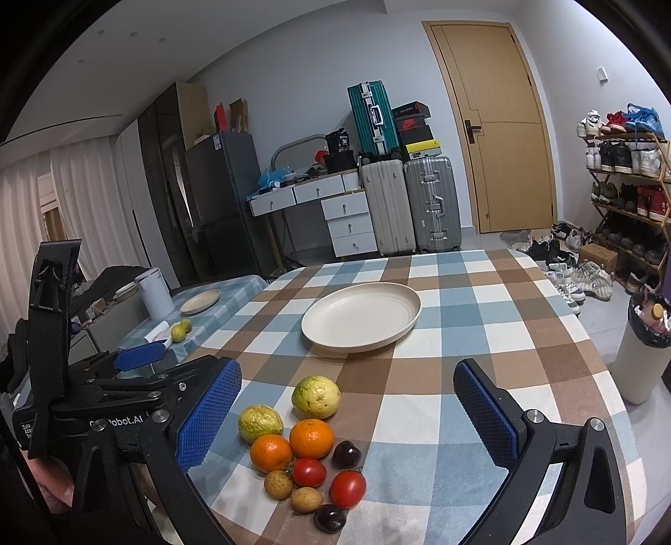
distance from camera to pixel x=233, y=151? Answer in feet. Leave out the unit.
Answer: 6.2
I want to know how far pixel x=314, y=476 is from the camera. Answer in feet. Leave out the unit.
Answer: 0.6
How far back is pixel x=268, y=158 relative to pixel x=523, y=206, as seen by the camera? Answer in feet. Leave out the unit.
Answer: 1.0
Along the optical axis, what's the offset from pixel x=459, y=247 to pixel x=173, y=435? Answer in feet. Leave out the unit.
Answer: -5.8
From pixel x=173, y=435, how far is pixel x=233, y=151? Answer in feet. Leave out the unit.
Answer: 8.0
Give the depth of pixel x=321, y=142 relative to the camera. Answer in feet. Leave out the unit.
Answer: 6.8
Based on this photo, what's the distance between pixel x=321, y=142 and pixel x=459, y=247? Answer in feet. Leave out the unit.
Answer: 5.0
